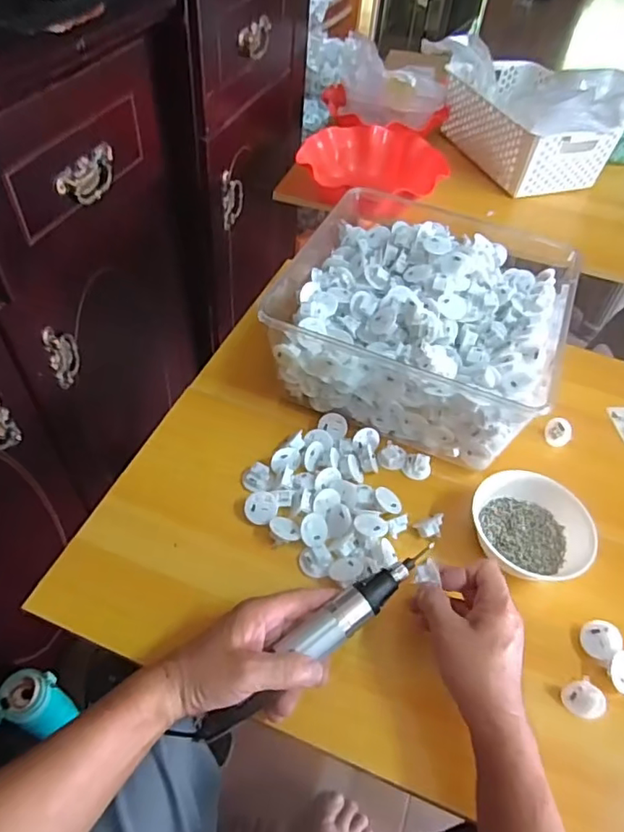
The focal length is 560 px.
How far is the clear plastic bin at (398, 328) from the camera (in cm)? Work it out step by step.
Edges: (261, 299), (556, 388)
True size ≈ 37.9 cm
Size in pixels = √((556 − 261)² + (388 − 299)²) = 308 px
Depth = focal length × true size ÷ size in pixels = 560 × 37.9 ÷ 308 = 68.9 cm
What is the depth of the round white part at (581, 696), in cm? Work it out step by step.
Edges: (560, 699), (606, 699)
True size ≈ 4.0 cm
Size in pixels = 606 − 560 = 46 px
Depth = focal length × true size ÷ size in pixels = 560 × 4.0 ÷ 46 = 48.7 cm
